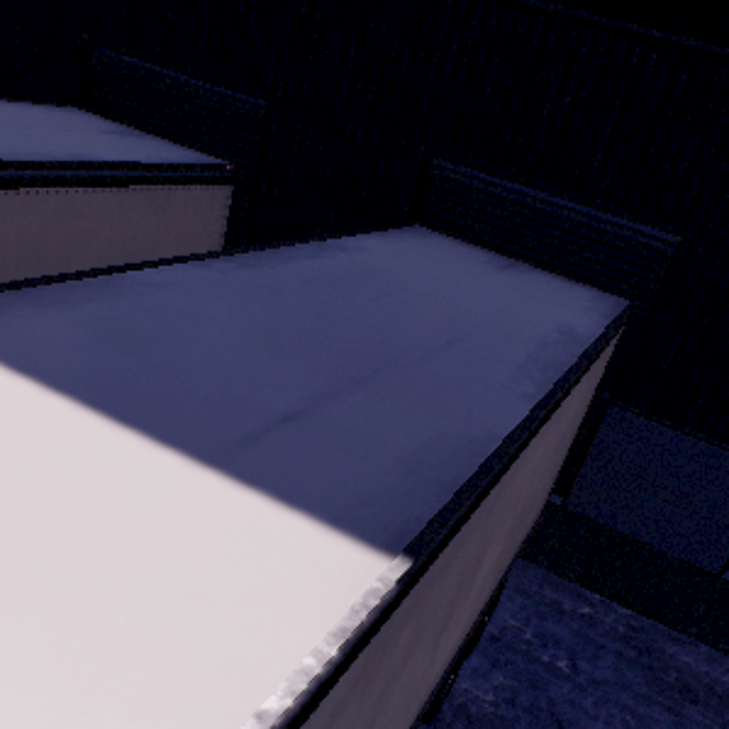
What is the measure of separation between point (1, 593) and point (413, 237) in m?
7.18

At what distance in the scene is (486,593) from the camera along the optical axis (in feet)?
22.5

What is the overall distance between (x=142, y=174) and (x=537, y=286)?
13.9ft

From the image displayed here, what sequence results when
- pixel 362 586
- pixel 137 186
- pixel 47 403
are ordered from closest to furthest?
pixel 362 586 < pixel 47 403 < pixel 137 186

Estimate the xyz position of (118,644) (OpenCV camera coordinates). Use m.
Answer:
(-0.66, 0.76, 1.99)

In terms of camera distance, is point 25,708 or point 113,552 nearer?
point 25,708

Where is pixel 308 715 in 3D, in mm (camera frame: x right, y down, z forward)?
(-166, 1042, 2162)

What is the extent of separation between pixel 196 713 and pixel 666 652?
369 inches

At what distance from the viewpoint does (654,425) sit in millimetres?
9037

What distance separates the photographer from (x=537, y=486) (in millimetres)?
7048

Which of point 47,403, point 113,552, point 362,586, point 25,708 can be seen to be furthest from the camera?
point 47,403

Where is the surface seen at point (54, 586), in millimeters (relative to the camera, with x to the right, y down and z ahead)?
(-889, 643, 2139)

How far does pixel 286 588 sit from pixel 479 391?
252 centimetres

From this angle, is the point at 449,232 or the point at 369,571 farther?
the point at 449,232

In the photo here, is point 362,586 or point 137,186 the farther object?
point 137,186

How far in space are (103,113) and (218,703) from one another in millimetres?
10920

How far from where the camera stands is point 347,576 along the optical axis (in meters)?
2.56

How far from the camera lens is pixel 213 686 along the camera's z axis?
6.35ft

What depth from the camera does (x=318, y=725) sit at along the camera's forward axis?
241 cm

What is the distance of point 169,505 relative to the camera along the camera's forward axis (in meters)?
2.68

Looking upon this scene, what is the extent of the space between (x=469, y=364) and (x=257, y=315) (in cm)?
139

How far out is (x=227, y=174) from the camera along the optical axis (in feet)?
32.7

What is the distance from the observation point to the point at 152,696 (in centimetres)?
185
